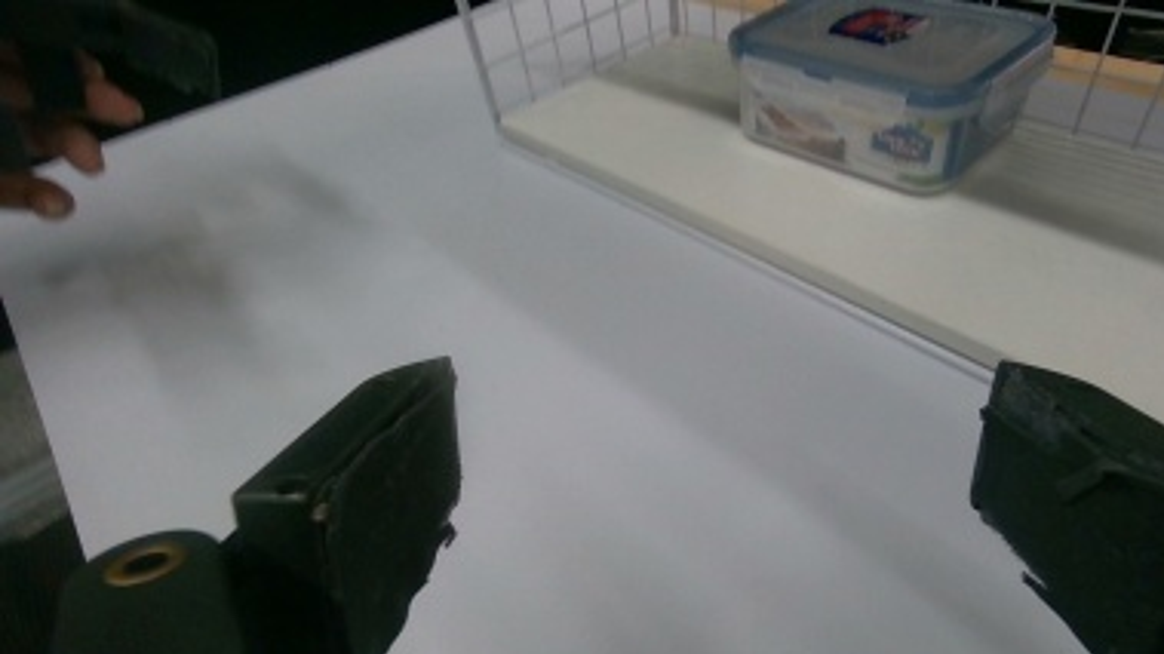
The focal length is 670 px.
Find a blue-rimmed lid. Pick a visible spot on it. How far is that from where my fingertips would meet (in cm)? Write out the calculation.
Where the fingertips would meet: at (702, 406), depth ≈ 11.2 cm
Blue-rimmed lid: at (929, 50), depth ≈ 27.4 cm
Forward = object depth - fingertip depth = 27.4 - 11.2 = 16.2 cm
Right of the fingertips ≈ 10.6 cm
Down from the fingertips ≈ -13.7 cm
Distance = sqrt(forward^2 + right^2 + down^2) = sqrt(16.2^2 + 10.6^2 + (-13.7)^2) = 23.7 cm
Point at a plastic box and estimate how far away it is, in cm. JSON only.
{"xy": [889, 84], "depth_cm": 26.0}
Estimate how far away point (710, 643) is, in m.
0.179
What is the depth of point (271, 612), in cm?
6.4
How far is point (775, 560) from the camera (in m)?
0.194
